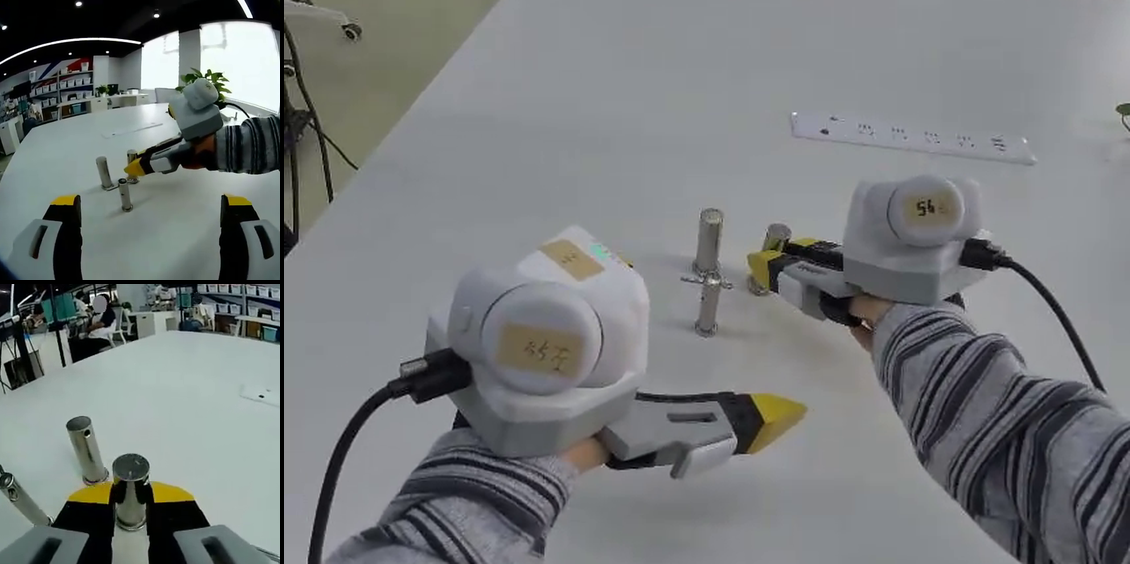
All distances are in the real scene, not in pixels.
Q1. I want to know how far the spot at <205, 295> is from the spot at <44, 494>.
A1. About 533.8 cm.

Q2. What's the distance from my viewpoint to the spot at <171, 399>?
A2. About 28.1 cm.

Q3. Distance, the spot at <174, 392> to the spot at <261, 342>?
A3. About 64.0 cm.

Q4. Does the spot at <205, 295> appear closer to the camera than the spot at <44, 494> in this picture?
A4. No.

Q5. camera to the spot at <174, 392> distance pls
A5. About 29.9 cm.

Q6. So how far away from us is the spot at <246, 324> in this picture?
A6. About 342.9 cm.

